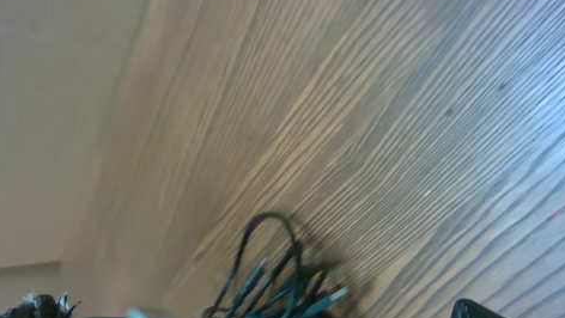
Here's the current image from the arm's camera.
What's the length of the vector from the surface at (47, 35) to the surface at (174, 207), in centimetres? Round it. Digits only.
Answer:
33
What's the length of the vector from the surface at (104, 200) to the surface at (260, 305), in centimetres? Round it. Digits only.
Answer:
50
What's the length of the vector from the surface at (253, 53) to the surface at (415, 28), in centimetres? Round it. Digits only.
Answer:
18
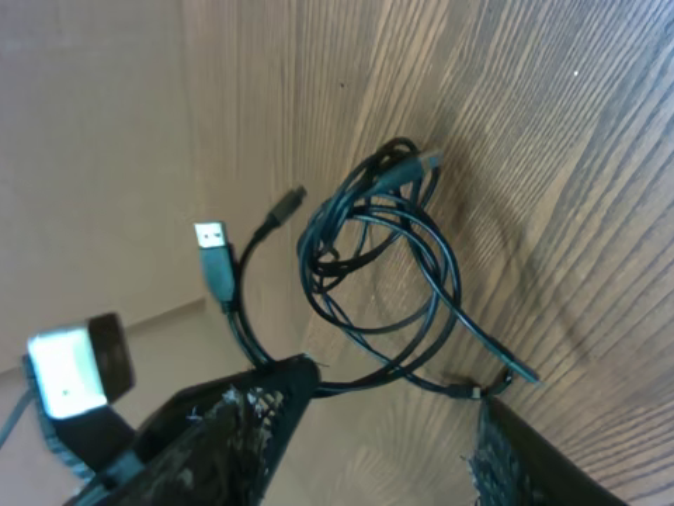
What's the length of the vector from the surface at (18, 54) to the surface at (145, 99), in centimetres? Round it. Digits only.
Answer:
15
What's the length of the vector from the surface at (107, 73) to the surface at (518, 196), in centimetres? Round it. Digits only.
Answer:
58
What's the length of the vector from the surface at (392, 395) to the surface at (325, 326), in centimetres? Round it. Digits only.
Answer:
13
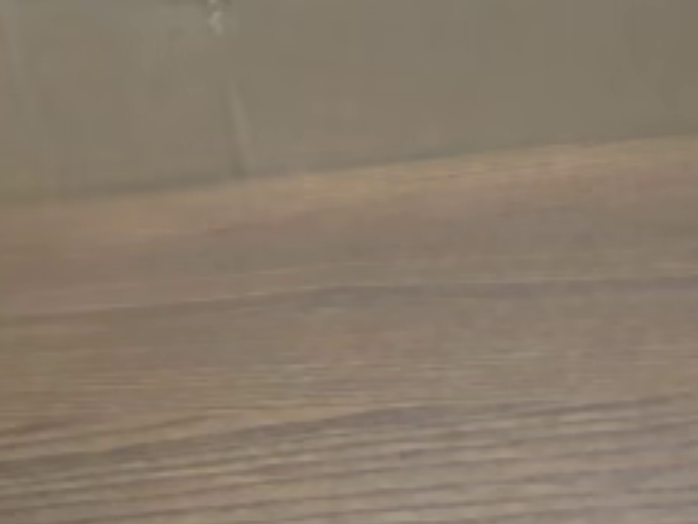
What's the length of the vector from the surface at (521, 230) to the surface at (416, 287), in centimetres? Round it. Digits only.
Answer:
7
What's the length of the vector from the surface at (458, 115) to the surface at (37, 197), in centimetres? Round it. Digits only.
Answer:
30
What's the length of the vector from the surface at (549, 260) to the surface at (296, 4), in centimetres? Round it. Digits only.
Answer:
23
